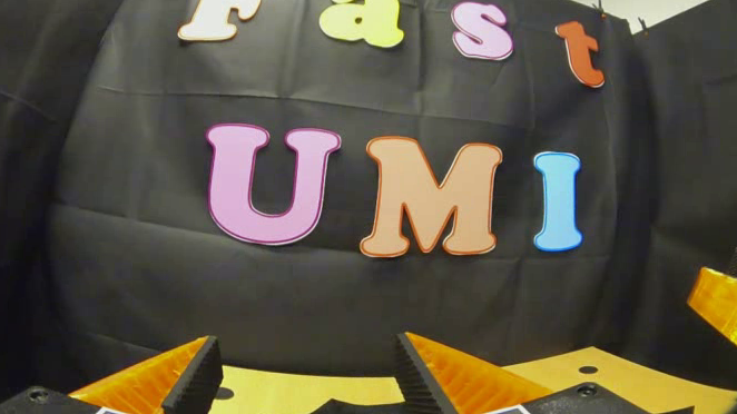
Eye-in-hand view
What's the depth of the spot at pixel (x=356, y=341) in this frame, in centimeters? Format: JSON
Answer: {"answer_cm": 73.3}
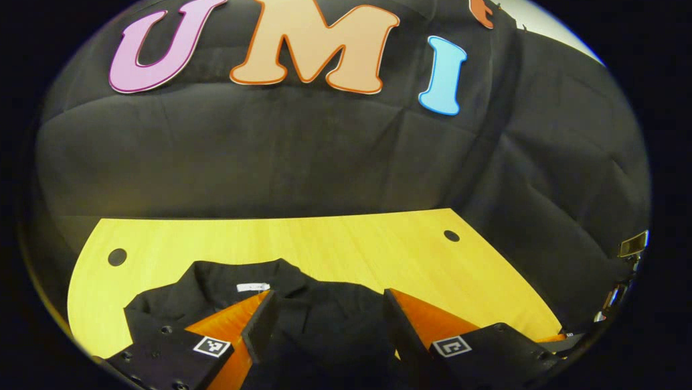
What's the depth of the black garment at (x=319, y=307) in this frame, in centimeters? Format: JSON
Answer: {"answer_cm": 25.6}
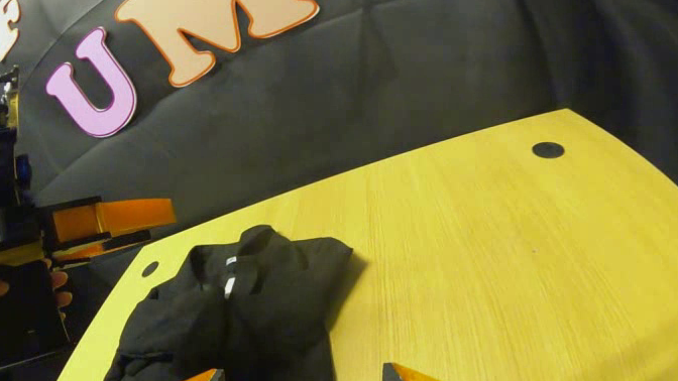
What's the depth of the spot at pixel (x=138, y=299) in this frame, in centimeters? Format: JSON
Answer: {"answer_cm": 50.6}
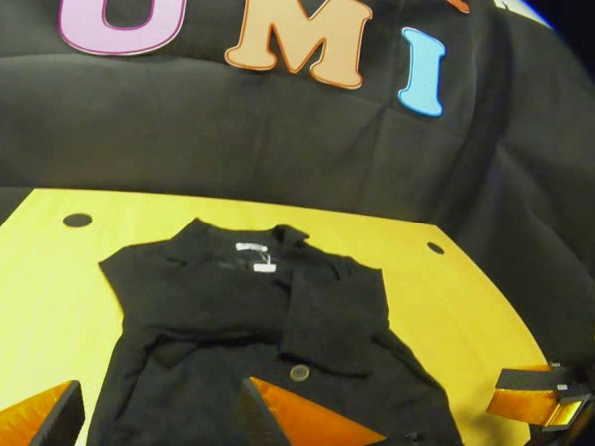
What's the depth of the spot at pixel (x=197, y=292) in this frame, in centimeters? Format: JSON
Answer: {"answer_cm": 32.8}
